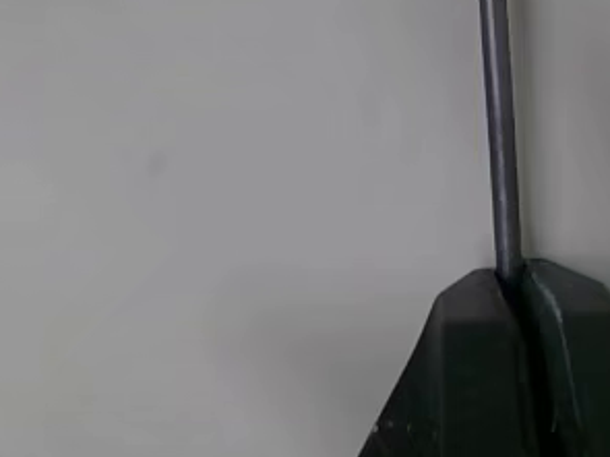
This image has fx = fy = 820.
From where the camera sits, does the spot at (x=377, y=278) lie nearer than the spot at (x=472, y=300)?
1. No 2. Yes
1. No
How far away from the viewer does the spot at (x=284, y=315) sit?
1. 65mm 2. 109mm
2. 109mm
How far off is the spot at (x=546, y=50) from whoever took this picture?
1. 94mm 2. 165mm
1. 94mm
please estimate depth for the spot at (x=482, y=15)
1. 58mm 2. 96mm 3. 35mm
2. 96mm
